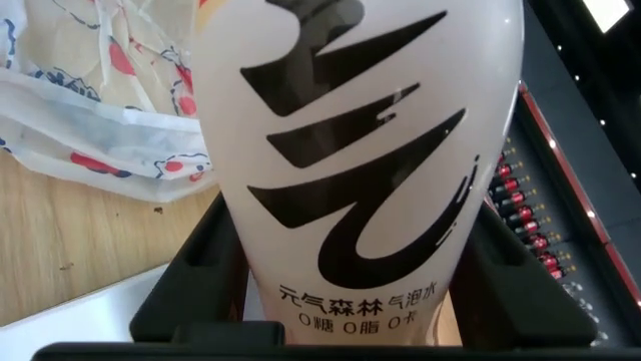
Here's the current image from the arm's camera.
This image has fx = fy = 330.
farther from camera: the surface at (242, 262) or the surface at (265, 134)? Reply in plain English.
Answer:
Comparing the surface at (242, 262) with the surface at (265, 134), the object at greater depth is the surface at (242, 262).
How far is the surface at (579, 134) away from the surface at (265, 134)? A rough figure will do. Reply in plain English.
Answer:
A string stretched from the surface at (579, 134) to the surface at (265, 134) would measure 82 inches.
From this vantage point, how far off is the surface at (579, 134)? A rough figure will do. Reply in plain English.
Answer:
Measured from the camera, the surface at (579, 134) is 65 inches away.
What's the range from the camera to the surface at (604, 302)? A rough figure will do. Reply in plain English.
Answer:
The distance between the camera and the surface at (604, 302) comes out to 58 inches.
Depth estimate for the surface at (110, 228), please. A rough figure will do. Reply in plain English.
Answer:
From the viewpoint of this photo, the surface at (110, 228) is 7 inches away.
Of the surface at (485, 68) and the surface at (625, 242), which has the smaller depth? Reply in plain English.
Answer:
Of the surface at (485, 68) and the surface at (625, 242), nearest the camera position is the surface at (485, 68).
